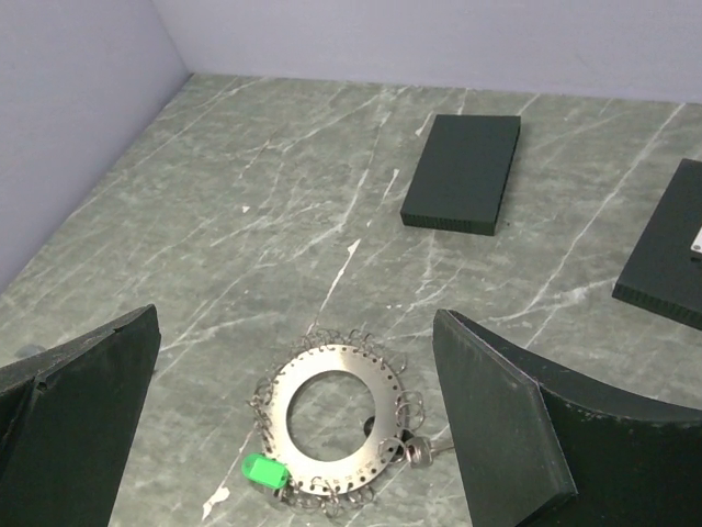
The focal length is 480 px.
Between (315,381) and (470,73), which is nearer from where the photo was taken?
(315,381)

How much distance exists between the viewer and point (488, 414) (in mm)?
105

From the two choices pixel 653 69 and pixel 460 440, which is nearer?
pixel 460 440

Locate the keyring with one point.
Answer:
(280, 410)

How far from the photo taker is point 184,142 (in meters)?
0.770

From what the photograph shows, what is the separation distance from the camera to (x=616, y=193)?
0.504 metres

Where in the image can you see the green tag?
(264, 473)

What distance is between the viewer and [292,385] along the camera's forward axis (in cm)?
47.0

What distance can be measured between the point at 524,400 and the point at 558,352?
0.377 metres

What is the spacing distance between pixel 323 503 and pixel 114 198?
1.897 feet

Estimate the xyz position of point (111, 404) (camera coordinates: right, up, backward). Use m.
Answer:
(-0.057, -0.034, -0.109)

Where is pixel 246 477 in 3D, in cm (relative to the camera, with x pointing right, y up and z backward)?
(-9.8, -19.8, -43.5)

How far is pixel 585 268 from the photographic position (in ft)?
1.532

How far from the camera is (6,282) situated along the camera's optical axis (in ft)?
2.316

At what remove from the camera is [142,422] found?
0.495 meters

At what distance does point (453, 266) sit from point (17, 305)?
0.615 metres

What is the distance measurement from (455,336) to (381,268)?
15.71 inches

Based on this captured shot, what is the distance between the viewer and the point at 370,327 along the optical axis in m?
0.490

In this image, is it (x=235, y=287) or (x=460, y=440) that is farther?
(x=235, y=287)
